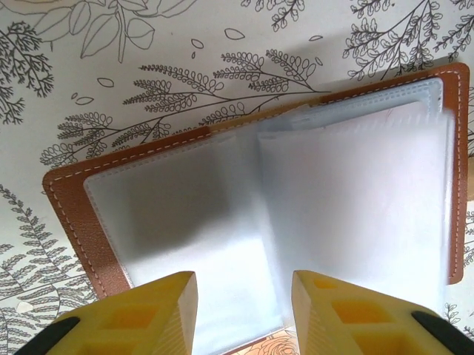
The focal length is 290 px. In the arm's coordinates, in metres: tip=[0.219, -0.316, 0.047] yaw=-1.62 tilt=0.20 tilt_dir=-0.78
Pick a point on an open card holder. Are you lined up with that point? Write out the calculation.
Open card holder: at (275, 200)
Where the gripper would land: (235, 241)
Offset right in the picture ≈ 0.016 m
Offset up in the picture ≈ 0.018 m
Picture right, in the arm's axes = (cos(yaw), sin(yaw)) = (cos(-1.62), sin(-1.62)) = (-0.049, -0.999)
Picture up, in the arm's axes = (-sin(yaw), cos(yaw)) = (0.999, -0.049)
Move = offset right × picture right + offset up × picture up = 0.016 × (-0.049, -0.999) + 0.018 × (0.999, -0.049) = (0.017, -0.017) m
Goal = tip + move = (0.219, -0.316) + (0.017, -0.017) = (0.236, -0.333) m
Length of the move = √(0.017² + (-0.017)²) = 0.024 m
Lined up (within 0.02 m)? 0.024 ≥ 0.02, so no
